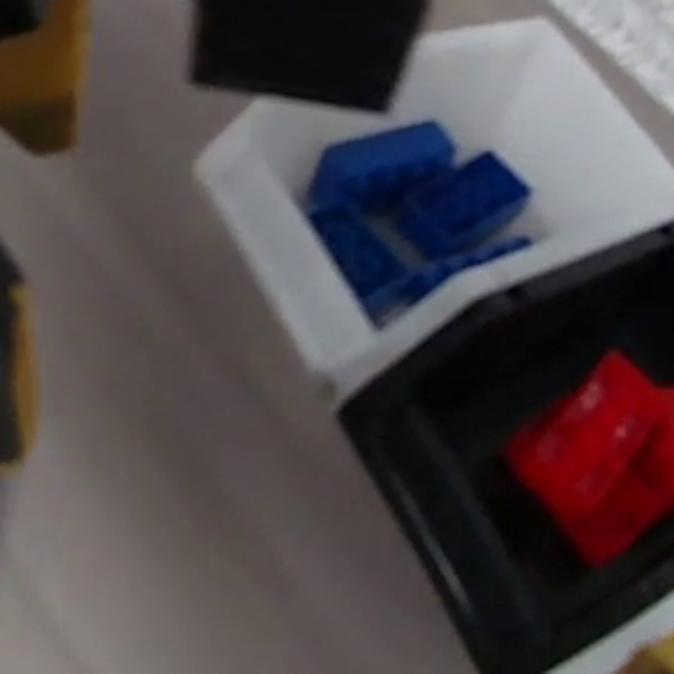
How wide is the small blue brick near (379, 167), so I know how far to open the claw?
3.0 cm
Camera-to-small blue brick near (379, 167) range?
41.1 cm
